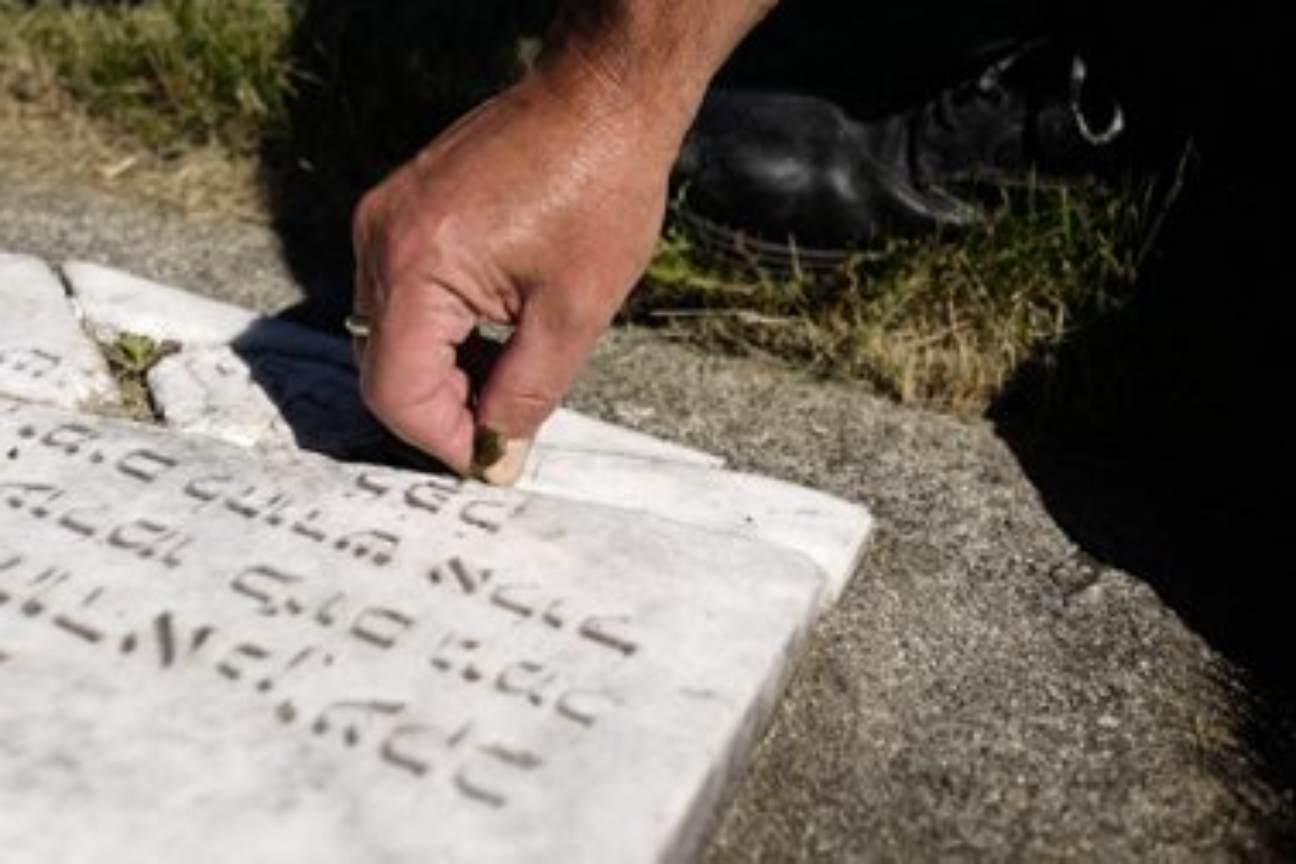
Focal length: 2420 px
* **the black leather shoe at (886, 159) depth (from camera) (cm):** 127.6
